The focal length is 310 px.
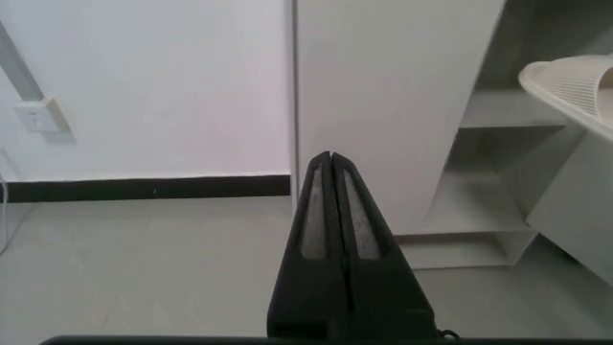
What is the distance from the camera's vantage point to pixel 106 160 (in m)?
0.841

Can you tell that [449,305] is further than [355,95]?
Yes

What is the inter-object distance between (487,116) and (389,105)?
0.740ft

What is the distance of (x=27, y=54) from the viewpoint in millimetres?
675

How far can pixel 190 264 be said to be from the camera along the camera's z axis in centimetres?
76.9

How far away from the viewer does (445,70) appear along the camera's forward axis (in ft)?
1.457

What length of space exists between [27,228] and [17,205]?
0.106 metres

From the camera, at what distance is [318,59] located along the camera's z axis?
1.384 ft

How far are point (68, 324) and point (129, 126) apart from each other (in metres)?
0.468

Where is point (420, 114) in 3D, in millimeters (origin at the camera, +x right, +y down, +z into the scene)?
(183, -98, 486)

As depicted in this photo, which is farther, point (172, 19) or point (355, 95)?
point (172, 19)

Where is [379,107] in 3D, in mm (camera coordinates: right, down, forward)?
(117, -105, 474)

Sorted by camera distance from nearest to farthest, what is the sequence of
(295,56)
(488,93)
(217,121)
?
1. (295,56)
2. (488,93)
3. (217,121)

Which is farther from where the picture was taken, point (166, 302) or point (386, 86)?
point (166, 302)

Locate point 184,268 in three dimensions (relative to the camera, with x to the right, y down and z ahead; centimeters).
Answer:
(-29.2, 22.6, 75.9)

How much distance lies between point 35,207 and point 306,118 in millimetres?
899

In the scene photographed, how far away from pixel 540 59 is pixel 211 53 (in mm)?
708

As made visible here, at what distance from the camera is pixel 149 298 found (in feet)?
2.317

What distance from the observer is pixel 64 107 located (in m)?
0.747

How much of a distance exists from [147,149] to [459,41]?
0.757 meters

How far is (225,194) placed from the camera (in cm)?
90.8

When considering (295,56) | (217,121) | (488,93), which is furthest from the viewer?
(217,121)

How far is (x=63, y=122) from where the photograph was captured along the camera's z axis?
2.502 feet
